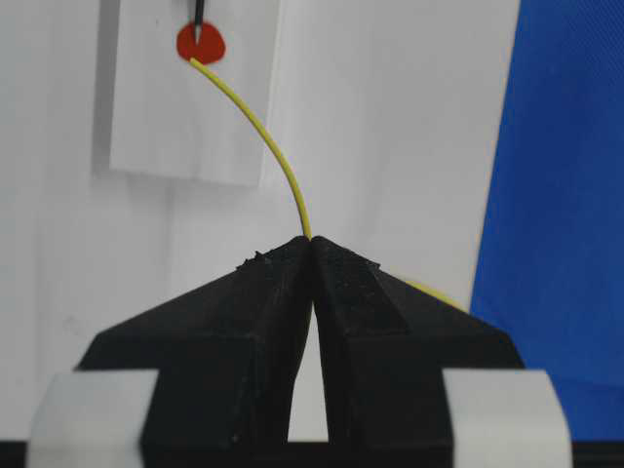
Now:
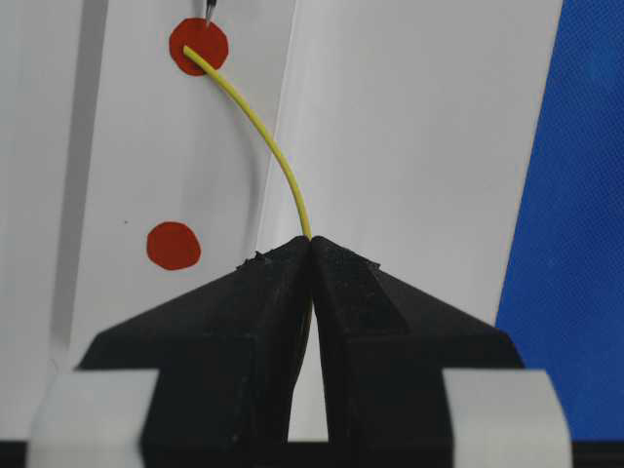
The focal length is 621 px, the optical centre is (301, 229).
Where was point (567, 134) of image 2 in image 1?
out of view
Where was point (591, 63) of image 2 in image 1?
out of view
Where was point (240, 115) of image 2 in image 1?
out of view
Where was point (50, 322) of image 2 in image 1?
[92, 134]
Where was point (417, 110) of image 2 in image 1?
out of view
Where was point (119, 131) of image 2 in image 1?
out of view
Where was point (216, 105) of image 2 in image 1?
out of view
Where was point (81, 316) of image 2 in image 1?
[120, 113]
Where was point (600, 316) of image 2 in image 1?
[595, 119]
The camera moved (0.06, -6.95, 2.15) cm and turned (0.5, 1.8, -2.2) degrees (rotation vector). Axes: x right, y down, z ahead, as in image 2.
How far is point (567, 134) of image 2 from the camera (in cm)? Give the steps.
Same point in image 1: out of view, so can't triangulate
Depth ≈ 21.7 cm
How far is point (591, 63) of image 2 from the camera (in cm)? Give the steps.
Same point in image 1: out of view, so can't triangulate
Depth ≈ 21.3 cm
